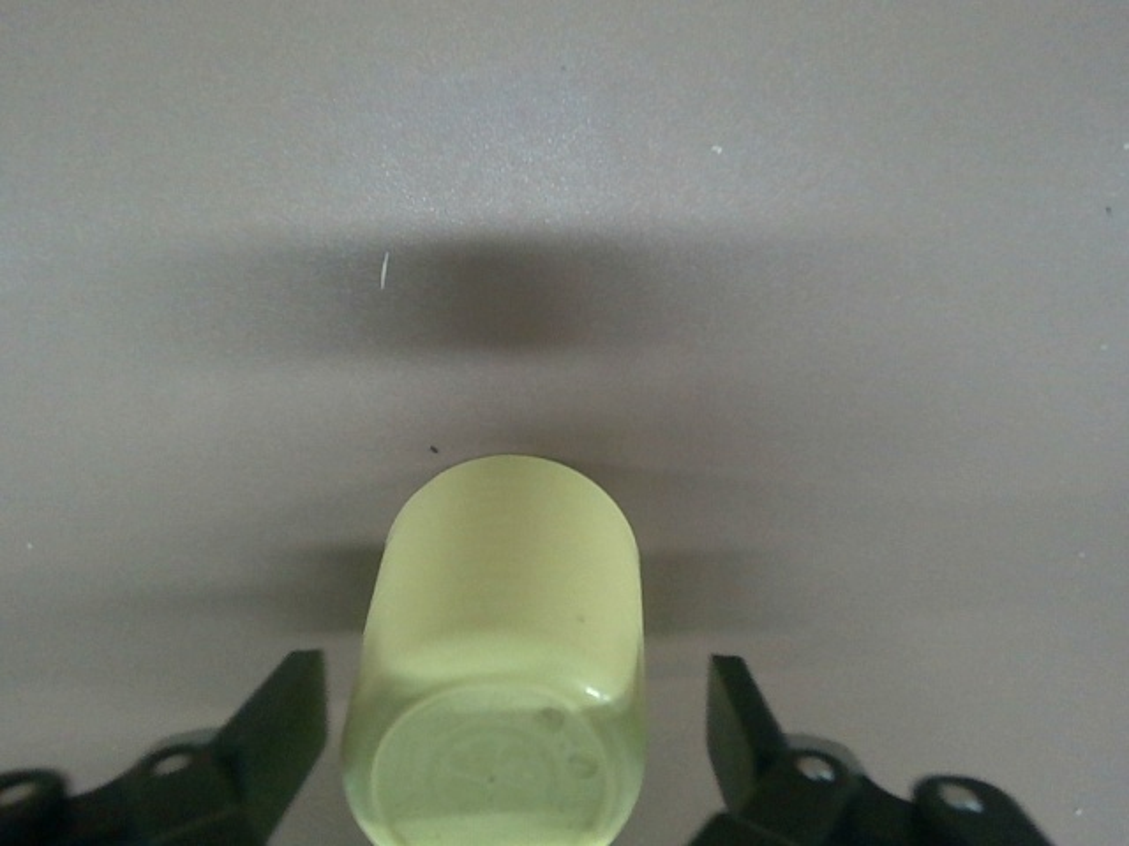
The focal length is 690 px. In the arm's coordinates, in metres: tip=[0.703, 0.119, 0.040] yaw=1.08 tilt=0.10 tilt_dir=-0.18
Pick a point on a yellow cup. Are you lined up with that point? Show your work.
Yellow cup: at (503, 670)
Where the gripper would land: (524, 674)
Error right in the picture ≈ -0.002 m
Error up in the picture ≈ 0.029 m
Picture right, in the arm's axes = (cos(yaw), sin(yaw)) = (cos(1.08), sin(1.08)) = (0.471, 0.882)
Picture up, in the arm's axes = (-sin(yaw), cos(yaw)) = (-0.882, 0.471)
Move = error right * picture right + error up * picture up = -0.002 * (0.471, 0.882) + 0.029 * (-0.882, 0.471) = (-0.027, 0.012) m
Goal = tip + move = (0.703, 0.119) + (-0.027, 0.012) = (0.676, 0.131) m
Length of the move = sqrt((-0.027)^2 + 0.012^2) = 0.030 m
Lined up (within 0.02 m)? 0.030 >= 0.02, so no
